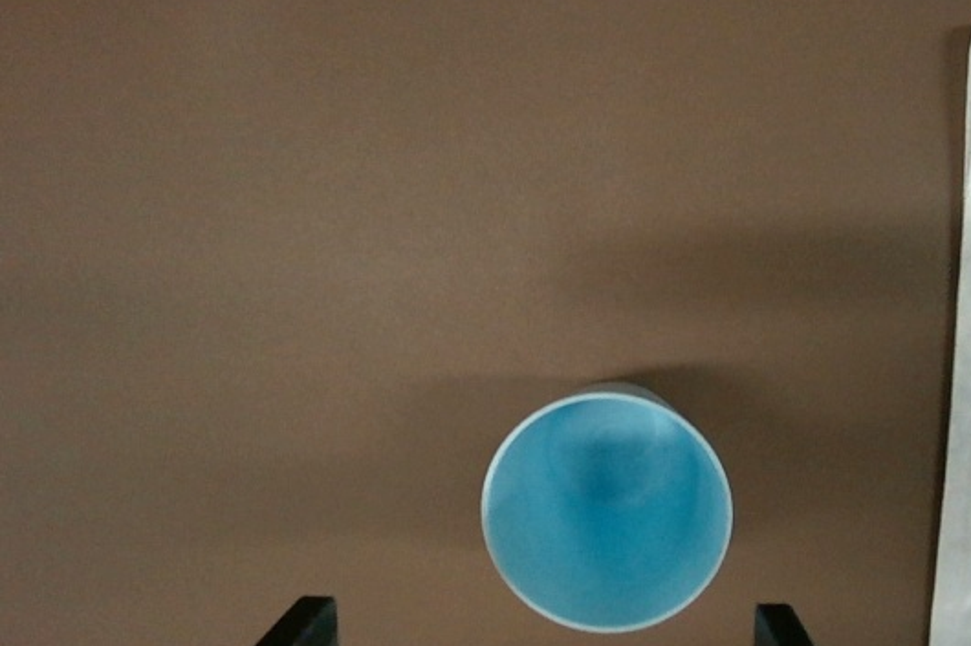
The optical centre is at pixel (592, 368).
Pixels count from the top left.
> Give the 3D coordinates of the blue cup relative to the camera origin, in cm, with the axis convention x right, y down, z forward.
(0.7, 5.5, 29.9)
